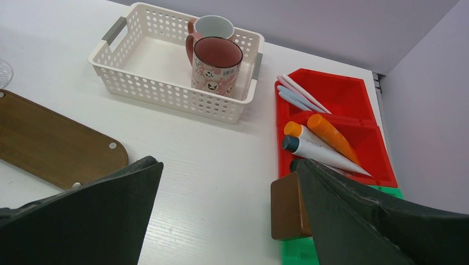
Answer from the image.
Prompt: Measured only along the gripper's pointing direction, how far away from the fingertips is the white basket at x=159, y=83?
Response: 9.8 inches.

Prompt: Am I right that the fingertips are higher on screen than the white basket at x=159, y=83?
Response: No.

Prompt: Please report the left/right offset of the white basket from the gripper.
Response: Left 5.0 inches.

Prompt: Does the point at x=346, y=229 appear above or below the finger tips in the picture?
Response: Below.

